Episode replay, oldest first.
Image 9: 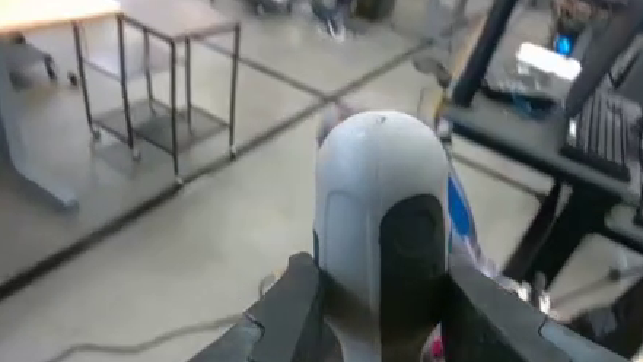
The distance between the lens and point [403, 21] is 5.00 metres.
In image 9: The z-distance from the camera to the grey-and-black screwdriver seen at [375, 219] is 0.09 metres.
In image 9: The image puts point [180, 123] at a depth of 2.41 metres.
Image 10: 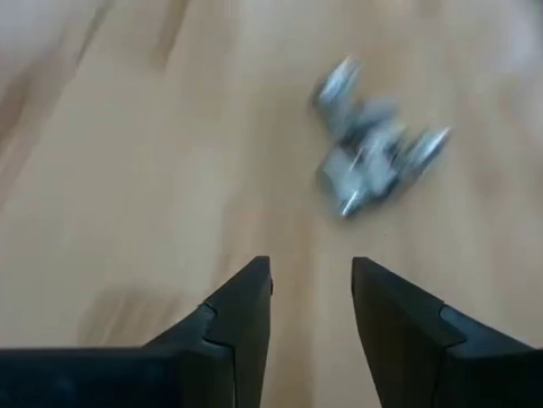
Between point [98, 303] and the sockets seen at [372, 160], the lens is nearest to point [98, 303].
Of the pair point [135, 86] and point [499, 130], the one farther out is point [499, 130].
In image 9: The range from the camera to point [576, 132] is 1.03 metres.
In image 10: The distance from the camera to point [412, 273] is 0.19 metres.
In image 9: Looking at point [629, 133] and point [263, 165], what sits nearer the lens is point [629, 133].
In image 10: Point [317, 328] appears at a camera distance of 0.16 metres.
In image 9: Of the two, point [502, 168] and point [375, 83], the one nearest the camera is point [502, 168].
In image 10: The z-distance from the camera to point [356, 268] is 0.10 metres.
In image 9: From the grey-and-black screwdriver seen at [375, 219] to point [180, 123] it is 2.45 metres.
